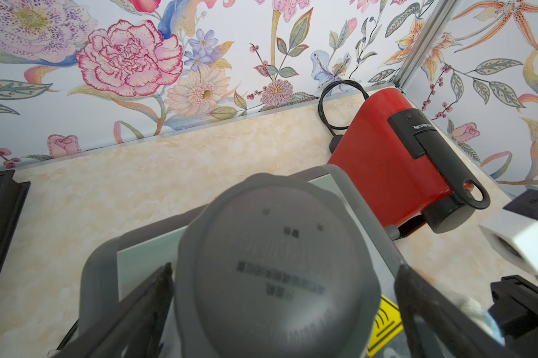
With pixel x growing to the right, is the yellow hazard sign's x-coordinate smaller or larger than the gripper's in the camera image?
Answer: larger
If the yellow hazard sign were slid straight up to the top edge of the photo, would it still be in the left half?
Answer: no
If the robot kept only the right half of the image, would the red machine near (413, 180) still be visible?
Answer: yes
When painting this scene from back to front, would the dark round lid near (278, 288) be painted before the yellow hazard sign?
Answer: no
